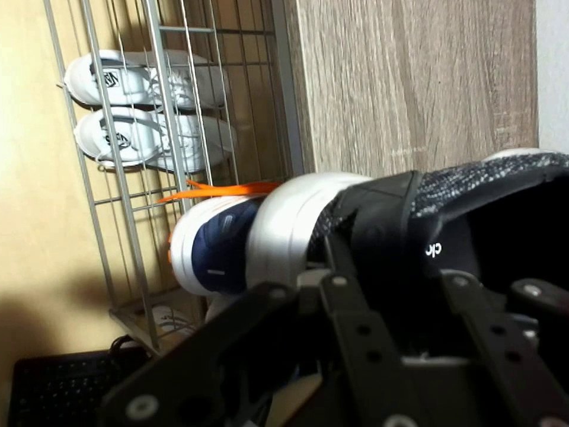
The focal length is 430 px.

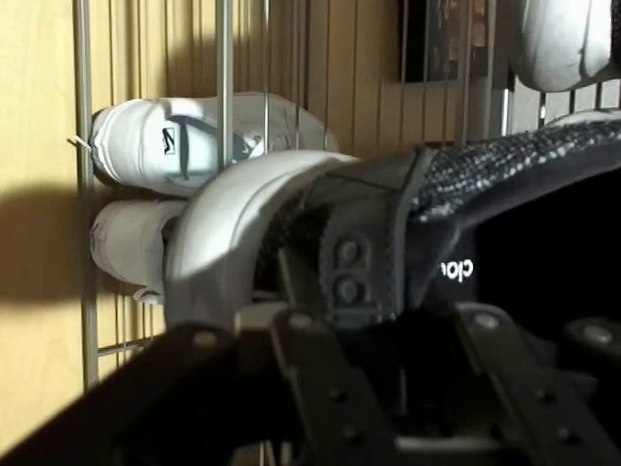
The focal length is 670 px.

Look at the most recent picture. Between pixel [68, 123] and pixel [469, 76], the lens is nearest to pixel [68, 123].
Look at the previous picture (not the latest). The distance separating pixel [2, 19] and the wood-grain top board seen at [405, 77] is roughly 68.5 centimetres.
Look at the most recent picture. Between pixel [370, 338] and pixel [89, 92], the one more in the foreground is pixel [370, 338].
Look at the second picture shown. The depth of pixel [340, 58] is 85.1 centimetres.
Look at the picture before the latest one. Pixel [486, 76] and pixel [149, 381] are 36.7 centimetres apart.
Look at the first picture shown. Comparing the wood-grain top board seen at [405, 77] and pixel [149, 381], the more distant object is the wood-grain top board seen at [405, 77].
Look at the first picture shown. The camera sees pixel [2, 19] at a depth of 68.7 centimetres.
